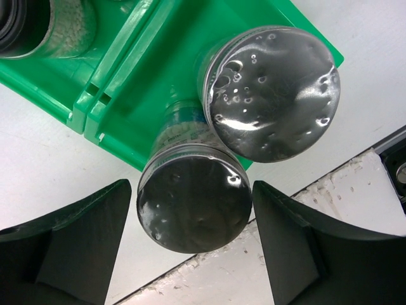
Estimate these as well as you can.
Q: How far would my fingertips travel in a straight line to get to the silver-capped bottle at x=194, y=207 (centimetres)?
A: Approx. 3.6 cm
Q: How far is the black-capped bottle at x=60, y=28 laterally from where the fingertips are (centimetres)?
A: 8.3 cm left
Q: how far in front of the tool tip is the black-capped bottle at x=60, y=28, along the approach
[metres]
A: Approx. 0.078 m
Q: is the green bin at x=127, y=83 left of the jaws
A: Yes
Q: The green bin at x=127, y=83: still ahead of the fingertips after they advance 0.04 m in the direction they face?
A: Yes
